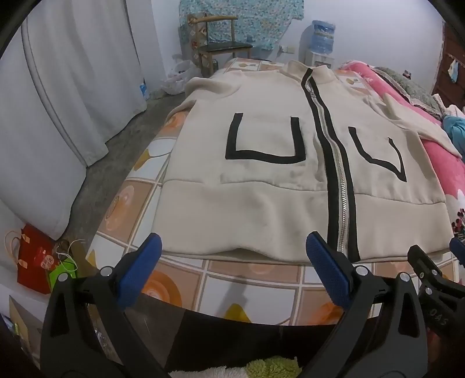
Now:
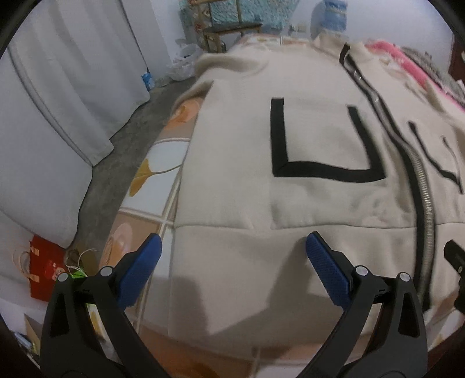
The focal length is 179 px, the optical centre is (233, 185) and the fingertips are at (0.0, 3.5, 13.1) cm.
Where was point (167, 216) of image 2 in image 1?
[158, 180]
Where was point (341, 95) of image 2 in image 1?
[292, 109]
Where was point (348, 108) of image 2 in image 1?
[291, 118]
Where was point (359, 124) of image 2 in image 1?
[297, 128]
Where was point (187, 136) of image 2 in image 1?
[175, 136]
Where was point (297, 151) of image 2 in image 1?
[243, 145]
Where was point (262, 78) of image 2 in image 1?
[232, 99]
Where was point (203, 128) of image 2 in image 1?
[186, 131]
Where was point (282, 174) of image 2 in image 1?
[231, 157]
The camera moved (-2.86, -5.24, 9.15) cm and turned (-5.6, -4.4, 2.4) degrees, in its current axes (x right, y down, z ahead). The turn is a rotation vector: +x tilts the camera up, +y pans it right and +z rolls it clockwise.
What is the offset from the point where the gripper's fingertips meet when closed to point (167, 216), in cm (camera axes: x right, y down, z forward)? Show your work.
In image 1: (158, 180)
Lens distortion: small
Corrected for the turn = (158, 180) rotated by (5.6, 4.4, -2.4) degrees = (173, 166)
Disparity in y = 166 - 216 = -50 px
Pixels from centre = 166 - 185 = -19 px
Depth = (focal length · move down - pixels from centre · move ahead) / disparity = (179 · (-5.24) - (-19) · 9.15) / (-50) = (-937.96 - (-173.85)) / (-50) = -764.11 / (-50) = 15.3 cm
Right of the camera ≈ -6.0 cm
Down from the camera ≈ 2.8 cm
Offset = (right, down, depth) - fingertips = (-6.0, 2.8, 15.3) - (0.0, 3.5, 13.1) = (-6.0, -0.7, 2.2) cm
Between the fingers? no
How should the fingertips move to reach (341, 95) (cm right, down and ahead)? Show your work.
In image 1: (292, 109)
Lens distortion: too large to triangulate
Estimated depth ≈ 20.2 cm
Right of the camera ≈ 15.8 cm
Down from the camera ≈ -13.2 cm
Offset = (right, down, depth) - fingertips = (15.8, -13.2, 20.2) - (0.0, 3.5, 13.1) = (15.8, -16.7, 7.1) cm
Between the fingers? no
